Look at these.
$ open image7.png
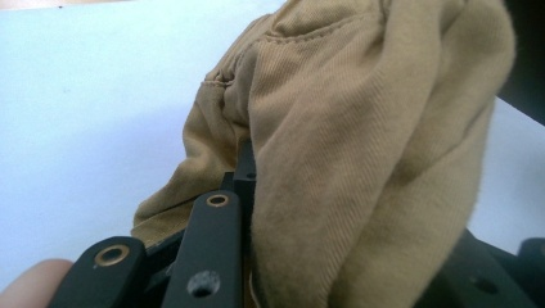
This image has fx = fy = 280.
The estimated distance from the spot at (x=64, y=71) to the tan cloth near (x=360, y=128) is 23 cm.
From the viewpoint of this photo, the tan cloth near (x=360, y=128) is 6 cm away.
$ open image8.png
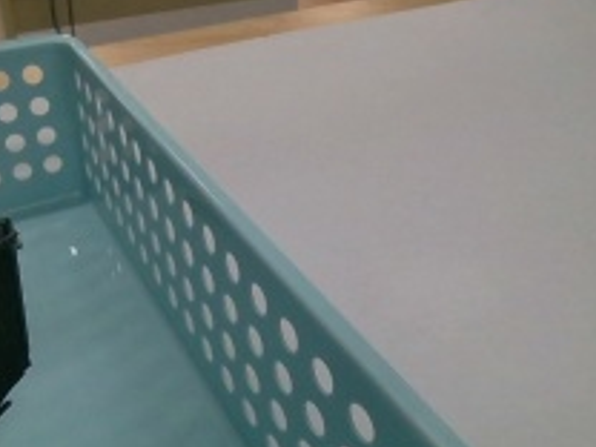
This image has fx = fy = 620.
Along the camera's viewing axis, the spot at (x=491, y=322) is 26 cm out.
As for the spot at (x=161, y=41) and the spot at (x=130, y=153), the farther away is the spot at (x=161, y=41).
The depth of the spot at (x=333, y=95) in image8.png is 44 cm.
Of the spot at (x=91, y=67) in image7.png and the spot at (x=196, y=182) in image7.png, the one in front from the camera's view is the spot at (x=196, y=182) in image7.png.
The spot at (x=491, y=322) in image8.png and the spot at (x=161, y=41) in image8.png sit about 42 cm from each other.
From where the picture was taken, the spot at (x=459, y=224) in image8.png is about 32 cm away.
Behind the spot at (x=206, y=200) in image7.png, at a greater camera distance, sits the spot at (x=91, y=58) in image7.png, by 14 cm.
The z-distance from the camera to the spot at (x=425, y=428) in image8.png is 12 cm.
